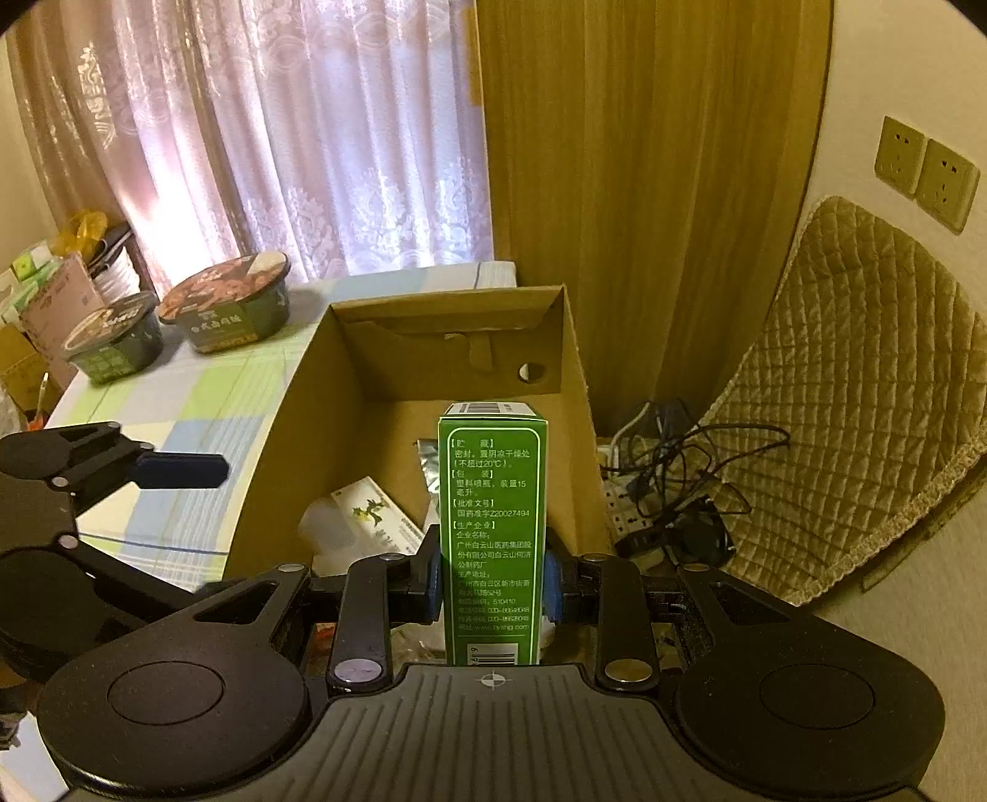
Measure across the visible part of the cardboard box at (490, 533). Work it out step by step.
Actual size ≈ 2.6 cm
Endpoints: (441, 533), (544, 533)
Size in the image = 544 - 441 = 103 px
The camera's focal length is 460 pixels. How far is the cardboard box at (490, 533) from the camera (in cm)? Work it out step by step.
Distance = focal length × actual size / size in the image = 460 × 2.6 / 103 = 11.6 cm
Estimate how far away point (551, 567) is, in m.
0.109
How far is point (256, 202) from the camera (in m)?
1.308
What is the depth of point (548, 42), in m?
0.415
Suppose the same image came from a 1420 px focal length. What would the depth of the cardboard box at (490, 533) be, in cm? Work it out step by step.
Distance = focal length × actual size / size in the image = 1420 × 2.6 / 103 = 35.8 cm
